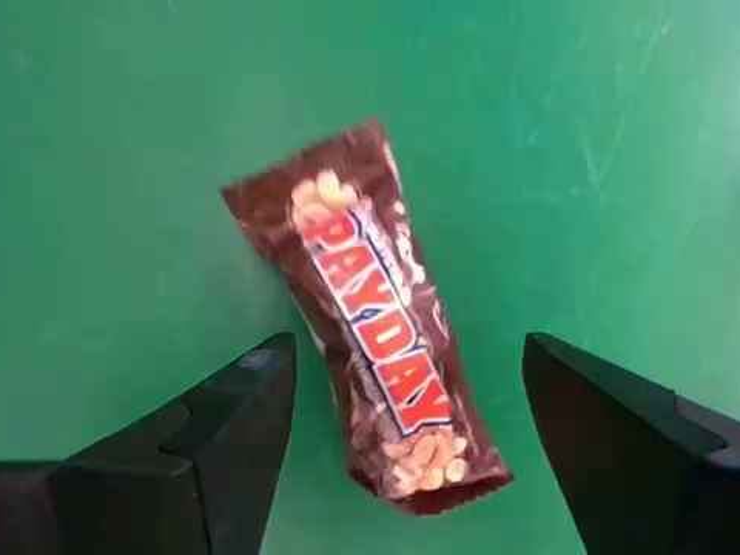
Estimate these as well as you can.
camera range to the brown PayDay bar located at 375,343	4.4 inches.
camera range to the point at 296,437	5.0 inches.
camera range to the point at 373,167	4.9 inches.
